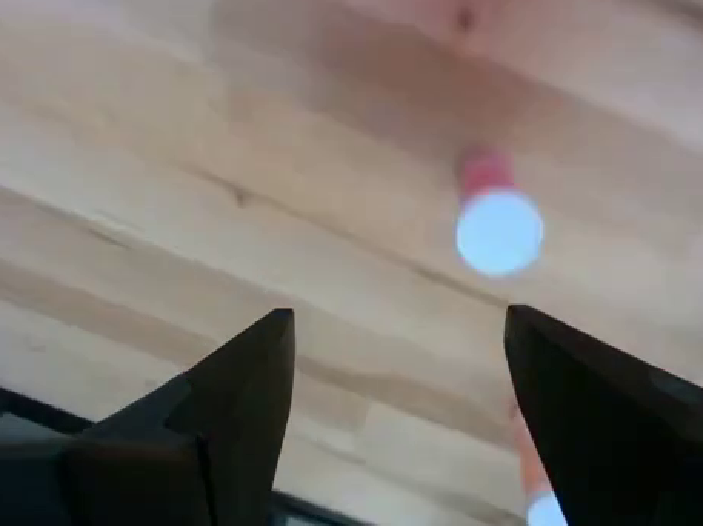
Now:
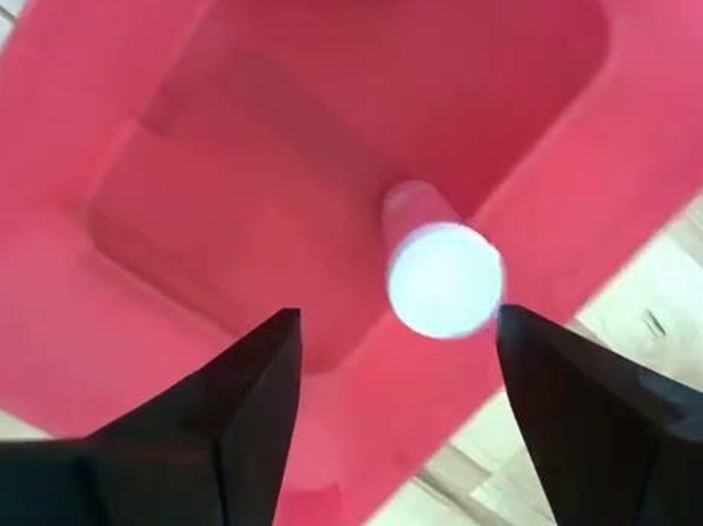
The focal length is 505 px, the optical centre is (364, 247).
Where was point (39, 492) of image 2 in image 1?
on the gripper
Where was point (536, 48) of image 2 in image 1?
out of view
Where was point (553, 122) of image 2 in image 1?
out of view
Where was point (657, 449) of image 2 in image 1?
on the gripper
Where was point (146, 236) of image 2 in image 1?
out of view
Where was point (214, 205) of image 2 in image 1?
out of view
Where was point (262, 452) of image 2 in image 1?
on the gripper
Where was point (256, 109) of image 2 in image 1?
out of view
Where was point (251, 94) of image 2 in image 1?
out of view
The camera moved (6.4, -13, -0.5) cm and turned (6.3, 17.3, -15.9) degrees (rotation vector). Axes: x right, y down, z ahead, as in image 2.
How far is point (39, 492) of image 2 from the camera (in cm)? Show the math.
Same point in image 1: it moves with the camera, so can't triangulate
Depth by eye ≈ 3.5 cm
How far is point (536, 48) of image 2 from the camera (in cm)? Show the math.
Same point in image 1: out of view, so can't triangulate
Depth by eye ≈ 15.2 cm
